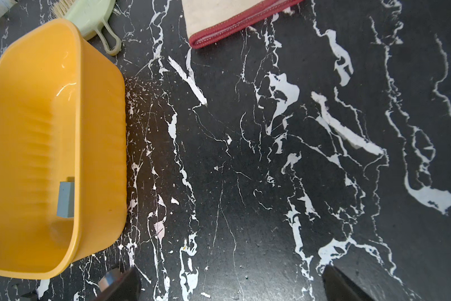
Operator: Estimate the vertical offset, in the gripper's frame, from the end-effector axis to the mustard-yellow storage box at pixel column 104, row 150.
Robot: Up: 0.017 meters.
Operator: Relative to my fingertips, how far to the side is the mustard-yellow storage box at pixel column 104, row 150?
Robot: Left: 0.136 meters.
